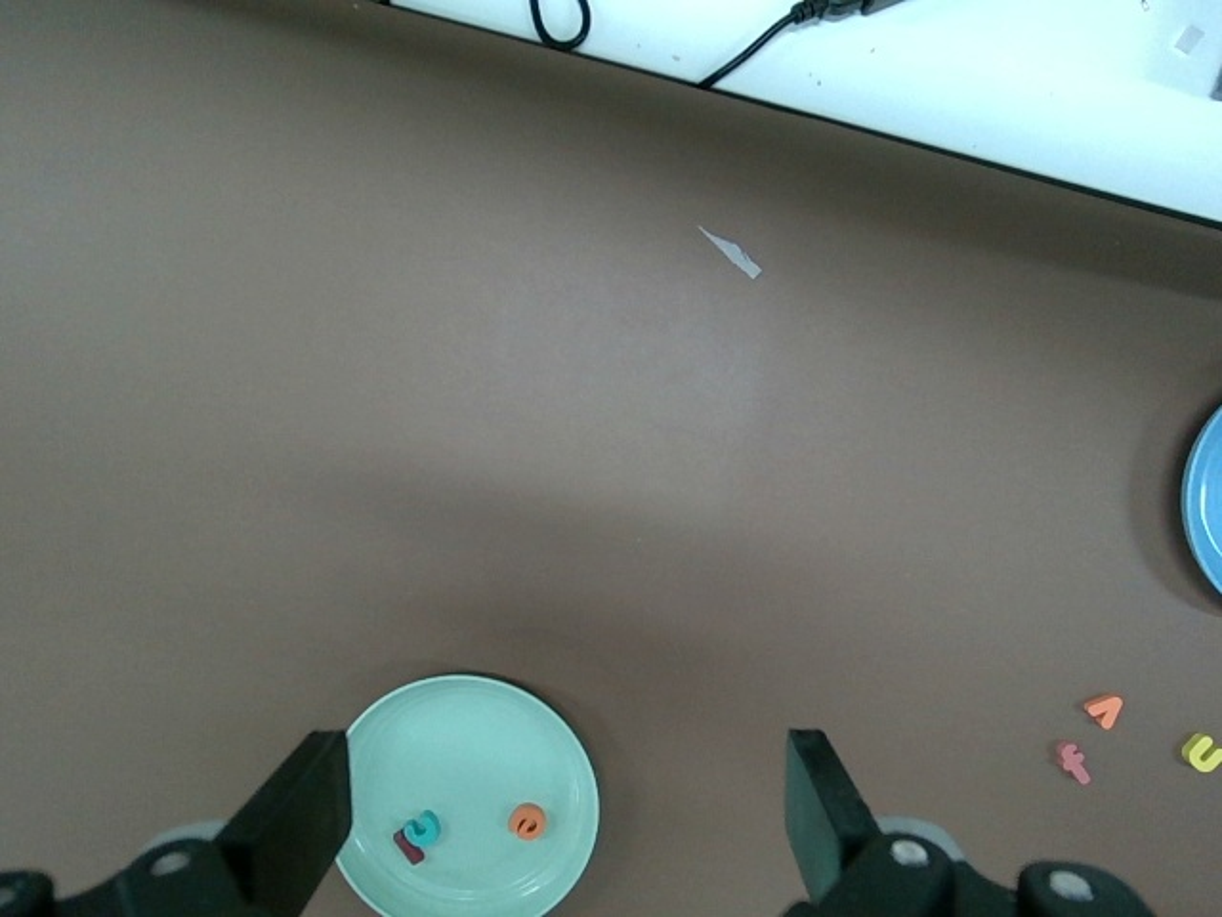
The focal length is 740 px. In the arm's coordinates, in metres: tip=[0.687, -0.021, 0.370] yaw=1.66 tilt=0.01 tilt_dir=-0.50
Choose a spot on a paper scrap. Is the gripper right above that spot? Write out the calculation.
Paper scrap: at (739, 258)
Going straight down, the gripper lands at: (605, 504)
Error right in the image ~ 0.101 m
Error up in the image ~ 0.175 m
Image right, in the arm's axes = (cos(yaw), sin(yaw)) = (cos(1.66), sin(1.66)) = (-0.089, 0.996)
Image up, in the arm's axes = (-sin(yaw), cos(yaw)) = (-0.996, -0.089)
Move = error right * image right + error up * image up = 0.101 * (-0.089, 0.996) + 0.175 * (-0.996, -0.089) = (-0.183, 0.085) m
New position = tip + move = (0.687, -0.021) + (-0.183, 0.085) = (0.504, 0.064) m
Distance to move = sqrt((-0.183)**2 + 0.085**2) = 0.202 m
Lined up (within 0.02 m)? 0.202 >= 0.02, so no
